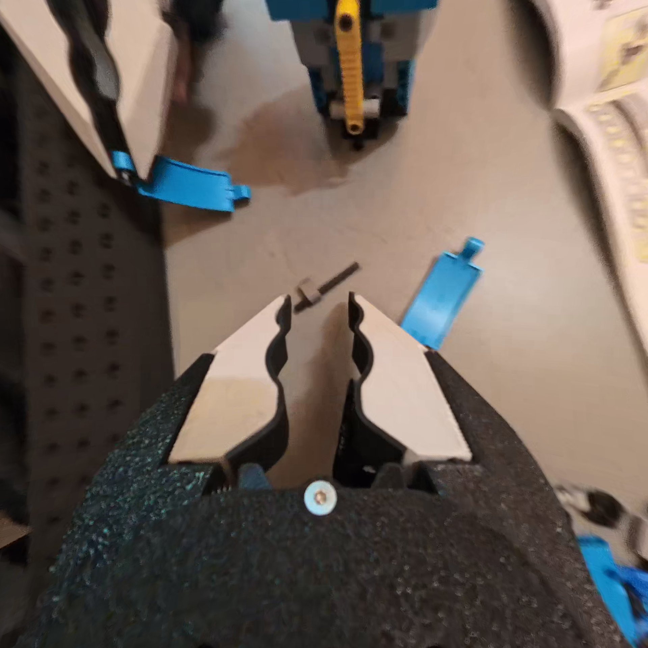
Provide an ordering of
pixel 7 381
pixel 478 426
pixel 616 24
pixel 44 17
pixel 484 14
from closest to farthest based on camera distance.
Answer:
pixel 478 426 → pixel 44 17 → pixel 616 24 → pixel 484 14 → pixel 7 381

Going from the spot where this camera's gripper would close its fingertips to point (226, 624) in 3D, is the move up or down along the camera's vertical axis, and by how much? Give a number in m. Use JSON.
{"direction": "down", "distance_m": 0.057}

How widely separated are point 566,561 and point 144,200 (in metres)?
0.248

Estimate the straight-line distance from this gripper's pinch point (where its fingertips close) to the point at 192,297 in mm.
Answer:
95

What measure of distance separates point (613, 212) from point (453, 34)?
0.145 m

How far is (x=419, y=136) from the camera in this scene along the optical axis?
0.168 m

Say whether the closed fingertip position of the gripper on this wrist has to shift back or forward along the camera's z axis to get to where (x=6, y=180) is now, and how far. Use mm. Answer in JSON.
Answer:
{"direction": "forward", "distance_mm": 50}

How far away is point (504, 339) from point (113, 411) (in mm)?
232

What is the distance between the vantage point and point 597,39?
140 millimetres

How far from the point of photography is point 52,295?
0.181m

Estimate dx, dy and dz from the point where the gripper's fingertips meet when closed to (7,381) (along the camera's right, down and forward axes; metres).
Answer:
(-0.221, 0.055, 0.038)

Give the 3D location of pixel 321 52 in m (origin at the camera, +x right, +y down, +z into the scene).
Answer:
(-0.001, -0.125, 0.125)

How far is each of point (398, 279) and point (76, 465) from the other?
22.7 centimetres

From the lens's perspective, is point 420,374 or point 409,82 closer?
point 420,374

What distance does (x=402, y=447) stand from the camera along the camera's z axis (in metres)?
0.064

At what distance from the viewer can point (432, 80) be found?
0.170 meters

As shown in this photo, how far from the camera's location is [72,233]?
18.3cm

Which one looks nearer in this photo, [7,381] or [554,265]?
[554,265]

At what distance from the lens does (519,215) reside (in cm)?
15.4

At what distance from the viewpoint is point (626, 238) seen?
0.448 ft

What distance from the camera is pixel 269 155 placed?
0.607 feet

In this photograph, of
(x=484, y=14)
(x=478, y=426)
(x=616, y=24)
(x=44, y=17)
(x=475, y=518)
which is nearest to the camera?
(x=475, y=518)

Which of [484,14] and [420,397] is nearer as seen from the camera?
[420,397]

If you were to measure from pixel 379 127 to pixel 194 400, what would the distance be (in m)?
0.184

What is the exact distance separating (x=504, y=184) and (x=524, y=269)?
0.051 m

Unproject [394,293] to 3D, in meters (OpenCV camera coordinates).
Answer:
(0.042, -0.018, 0.162)

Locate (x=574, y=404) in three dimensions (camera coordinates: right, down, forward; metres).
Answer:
(0.129, 0.041, 0.140)
